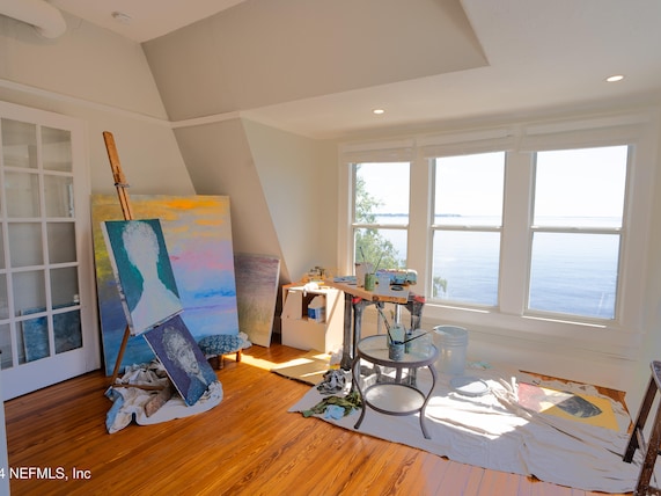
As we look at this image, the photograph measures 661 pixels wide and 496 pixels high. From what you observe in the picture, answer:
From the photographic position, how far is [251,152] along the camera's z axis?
11.1ft

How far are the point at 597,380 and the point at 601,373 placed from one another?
0.07 metres

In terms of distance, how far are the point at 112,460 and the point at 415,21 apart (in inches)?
122

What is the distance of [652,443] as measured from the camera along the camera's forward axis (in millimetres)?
1580

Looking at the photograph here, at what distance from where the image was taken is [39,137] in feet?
8.89

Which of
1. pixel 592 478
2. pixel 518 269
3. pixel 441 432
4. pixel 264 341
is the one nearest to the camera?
pixel 592 478

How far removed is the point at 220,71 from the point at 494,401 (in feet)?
11.1

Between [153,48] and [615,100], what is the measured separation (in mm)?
3808

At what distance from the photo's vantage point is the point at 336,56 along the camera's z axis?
240 cm

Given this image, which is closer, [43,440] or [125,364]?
[43,440]

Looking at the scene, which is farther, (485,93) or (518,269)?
(518,269)

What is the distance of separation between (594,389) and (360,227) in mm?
2651

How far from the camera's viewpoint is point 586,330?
3.07 m

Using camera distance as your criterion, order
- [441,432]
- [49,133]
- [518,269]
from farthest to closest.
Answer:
[518,269], [49,133], [441,432]

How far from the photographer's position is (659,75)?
231cm

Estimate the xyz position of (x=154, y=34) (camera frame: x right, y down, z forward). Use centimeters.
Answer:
(-138, -168, 280)

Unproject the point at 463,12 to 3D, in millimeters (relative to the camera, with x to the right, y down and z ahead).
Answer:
(718, -1269, 1904)

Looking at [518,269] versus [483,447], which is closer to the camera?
[483,447]

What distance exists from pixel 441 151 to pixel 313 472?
299 cm

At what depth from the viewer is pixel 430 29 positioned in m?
2.05

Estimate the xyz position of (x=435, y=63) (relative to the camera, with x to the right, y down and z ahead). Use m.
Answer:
(0.66, -1.16, 2.22)

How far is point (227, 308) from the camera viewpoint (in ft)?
12.4

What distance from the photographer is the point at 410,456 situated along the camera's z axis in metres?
2.17
